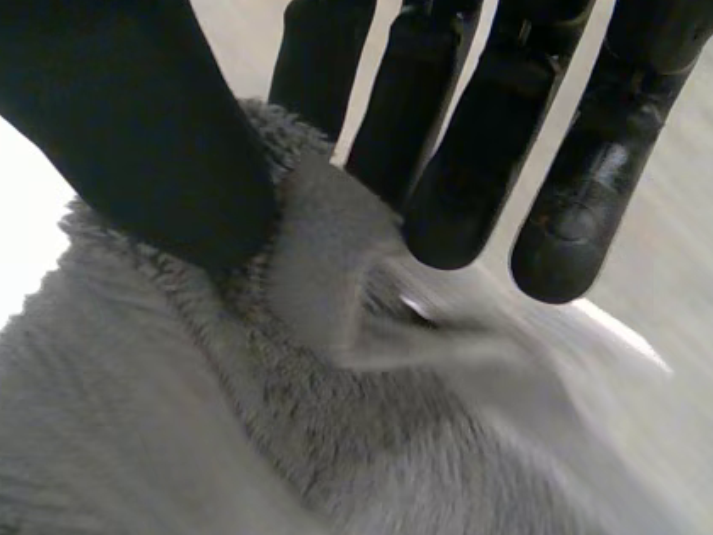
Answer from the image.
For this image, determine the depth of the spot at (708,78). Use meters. 0.526m
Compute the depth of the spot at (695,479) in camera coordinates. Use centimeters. 48.1cm
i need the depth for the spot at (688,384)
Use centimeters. 49.4cm
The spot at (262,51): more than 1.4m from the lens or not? no
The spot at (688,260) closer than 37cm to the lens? no
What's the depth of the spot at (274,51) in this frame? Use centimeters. 71.0cm
